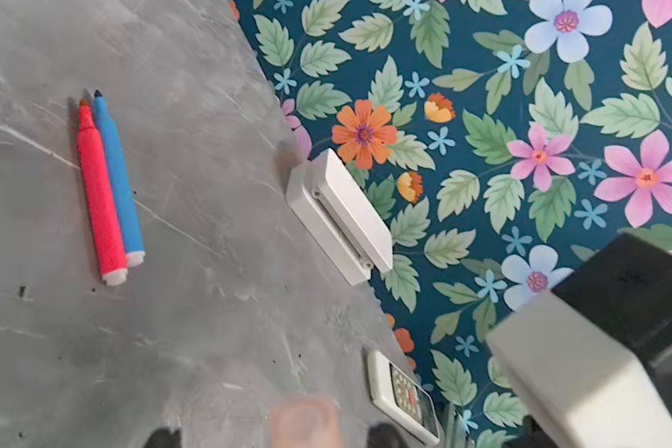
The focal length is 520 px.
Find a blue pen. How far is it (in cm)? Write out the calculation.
Pixel: (119, 178)
Edge pixels: (99, 92), (139, 264)
Apparent size = √((139 − 99)² + (264 − 92)²) = 177 px
True size ≈ 12.1 cm
Depth = focal length × true size ÷ apparent size = 520 × 12.1 ÷ 177 = 35.5 cm
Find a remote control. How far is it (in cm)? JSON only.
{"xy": [403, 397], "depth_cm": 55.8}
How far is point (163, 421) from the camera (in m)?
0.309
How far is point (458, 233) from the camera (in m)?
0.686
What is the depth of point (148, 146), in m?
0.413
